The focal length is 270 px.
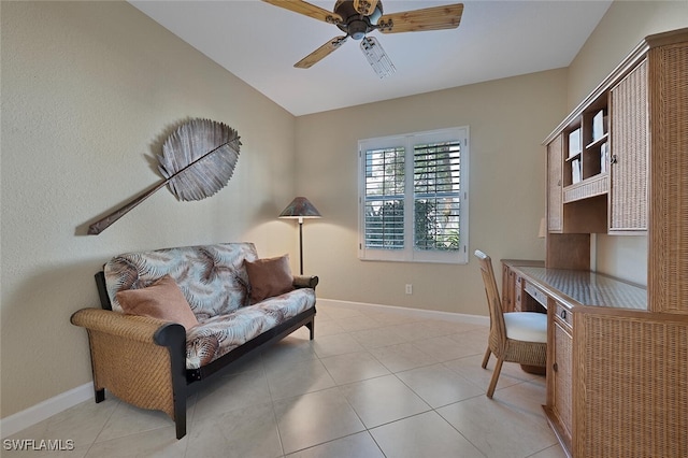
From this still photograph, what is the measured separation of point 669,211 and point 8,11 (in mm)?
3348

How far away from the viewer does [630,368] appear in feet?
3.85

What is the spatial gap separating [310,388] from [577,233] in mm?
2537

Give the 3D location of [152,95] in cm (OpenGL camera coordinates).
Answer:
(-156, 109, -222)

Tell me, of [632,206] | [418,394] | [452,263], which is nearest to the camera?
[632,206]

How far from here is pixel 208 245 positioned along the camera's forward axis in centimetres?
259

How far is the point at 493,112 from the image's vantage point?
10.1 feet

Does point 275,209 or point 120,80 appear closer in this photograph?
point 120,80

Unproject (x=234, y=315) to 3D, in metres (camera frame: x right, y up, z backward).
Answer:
(-0.81, -0.64, -2.02)

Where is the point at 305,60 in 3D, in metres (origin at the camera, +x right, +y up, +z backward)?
(-0.29, 1.27, -2.05)

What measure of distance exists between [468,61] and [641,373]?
2779 millimetres

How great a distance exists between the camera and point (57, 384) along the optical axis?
66.0 inches

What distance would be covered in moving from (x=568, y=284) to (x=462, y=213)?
1555 mm

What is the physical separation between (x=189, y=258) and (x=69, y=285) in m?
0.73

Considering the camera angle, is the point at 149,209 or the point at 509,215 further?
the point at 509,215

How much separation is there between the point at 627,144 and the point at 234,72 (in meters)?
3.31

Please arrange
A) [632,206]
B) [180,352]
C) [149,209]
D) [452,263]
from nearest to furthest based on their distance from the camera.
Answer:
1. [632,206]
2. [180,352]
3. [149,209]
4. [452,263]

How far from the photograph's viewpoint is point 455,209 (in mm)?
3260

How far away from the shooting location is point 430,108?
3.38m

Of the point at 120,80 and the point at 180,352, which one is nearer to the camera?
the point at 180,352

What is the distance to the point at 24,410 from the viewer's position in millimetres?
1539

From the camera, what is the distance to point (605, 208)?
2109 millimetres

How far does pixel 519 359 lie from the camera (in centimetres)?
176
